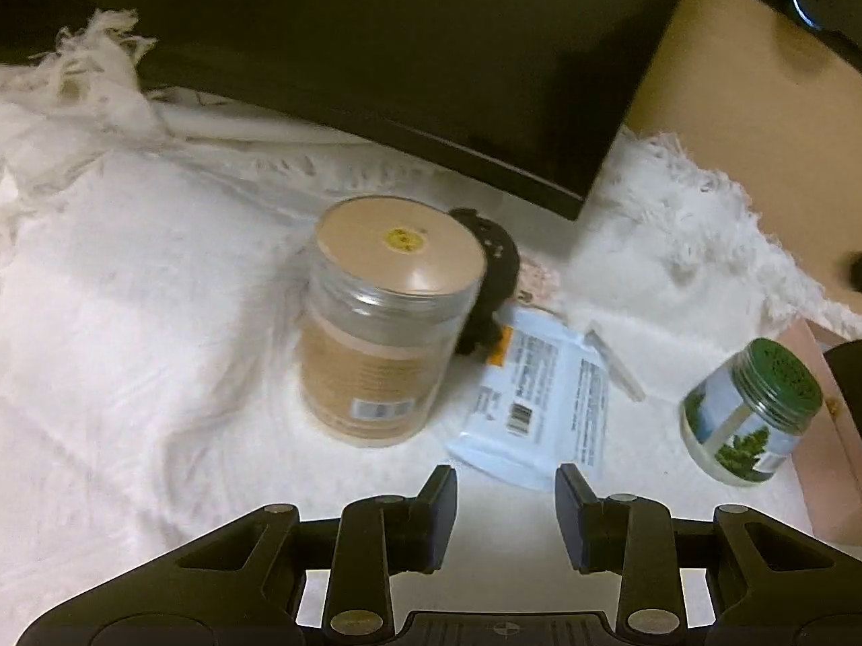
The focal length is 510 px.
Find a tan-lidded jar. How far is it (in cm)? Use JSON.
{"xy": [382, 328], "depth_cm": 19.5}
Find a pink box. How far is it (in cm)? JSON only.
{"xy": [840, 483], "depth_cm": 31.1}
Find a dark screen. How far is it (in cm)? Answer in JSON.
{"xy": [369, 32], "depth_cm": 26.5}
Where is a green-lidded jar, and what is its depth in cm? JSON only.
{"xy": [752, 416], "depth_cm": 28.5}
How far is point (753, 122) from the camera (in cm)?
37.2
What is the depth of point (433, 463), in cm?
25.6
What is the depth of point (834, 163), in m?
0.377
